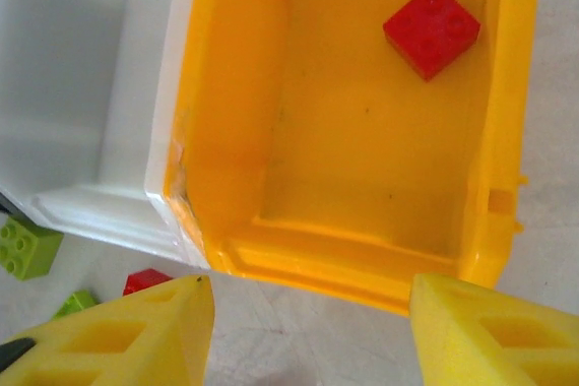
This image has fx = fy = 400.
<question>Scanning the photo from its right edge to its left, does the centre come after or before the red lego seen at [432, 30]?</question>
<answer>after</answer>
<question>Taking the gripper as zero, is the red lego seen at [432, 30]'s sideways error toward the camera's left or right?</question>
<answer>right</answer>
